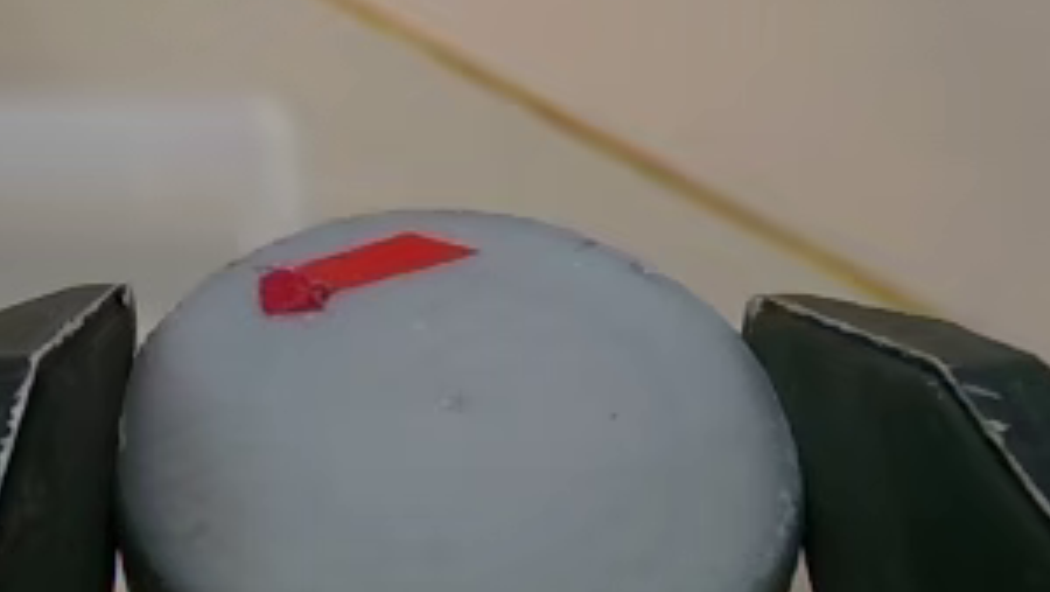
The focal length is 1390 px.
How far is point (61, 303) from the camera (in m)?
0.09
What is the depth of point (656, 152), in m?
0.28
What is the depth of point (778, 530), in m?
0.09
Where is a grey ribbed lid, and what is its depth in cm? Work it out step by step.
Location: (463, 499)
Edges: (124, 474), (797, 536)
Span in the image = √((797 − 124)² + (536 − 474)²) = 676 px
Actual span ≈ 4.2 cm
Depth = focal length × actual span ÷ span in the image = 1390 × 4.2 ÷ 676 = 8.6 cm
